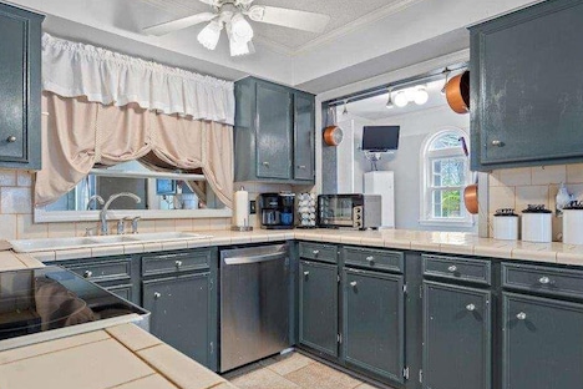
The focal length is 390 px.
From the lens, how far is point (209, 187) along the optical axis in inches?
125

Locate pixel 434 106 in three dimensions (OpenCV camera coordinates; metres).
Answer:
(2.15, -1.33, 6.17)

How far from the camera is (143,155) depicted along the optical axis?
270 centimetres

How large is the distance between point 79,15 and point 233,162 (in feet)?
5.01

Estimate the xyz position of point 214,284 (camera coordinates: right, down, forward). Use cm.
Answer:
(-50, 59, 244)

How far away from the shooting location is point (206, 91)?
3035 millimetres

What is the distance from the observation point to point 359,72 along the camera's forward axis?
10.6ft

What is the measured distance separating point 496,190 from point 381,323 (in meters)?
1.14

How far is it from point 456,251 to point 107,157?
7.23ft

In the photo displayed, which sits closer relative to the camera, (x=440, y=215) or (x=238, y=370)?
(x=238, y=370)

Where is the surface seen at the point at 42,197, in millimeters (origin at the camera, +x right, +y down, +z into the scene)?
(-1507, 19, 2204)

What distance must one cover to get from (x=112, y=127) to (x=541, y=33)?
2564 millimetres

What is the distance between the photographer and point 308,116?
11.9ft

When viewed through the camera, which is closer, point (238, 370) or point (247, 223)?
point (238, 370)

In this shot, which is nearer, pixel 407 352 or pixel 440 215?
pixel 407 352

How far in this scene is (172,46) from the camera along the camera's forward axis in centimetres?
260

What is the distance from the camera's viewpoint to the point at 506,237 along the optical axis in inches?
92.7

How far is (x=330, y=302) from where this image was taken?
2693 millimetres

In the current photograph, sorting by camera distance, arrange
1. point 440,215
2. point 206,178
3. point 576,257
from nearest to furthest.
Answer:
point 576,257, point 206,178, point 440,215

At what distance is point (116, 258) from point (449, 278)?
1.79m

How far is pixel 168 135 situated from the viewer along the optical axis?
2.82m

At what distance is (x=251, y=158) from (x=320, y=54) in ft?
3.43

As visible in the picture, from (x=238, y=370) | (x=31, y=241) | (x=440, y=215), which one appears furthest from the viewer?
(x=440, y=215)
